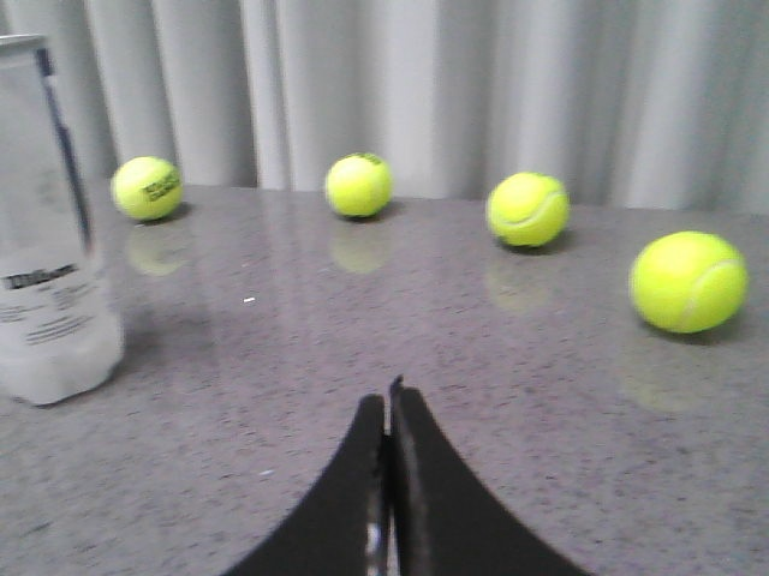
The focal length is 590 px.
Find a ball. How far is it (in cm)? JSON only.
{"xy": [690, 275], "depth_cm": 37.2}
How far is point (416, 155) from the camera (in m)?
0.667
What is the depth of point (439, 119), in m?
0.637
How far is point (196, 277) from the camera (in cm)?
52.3
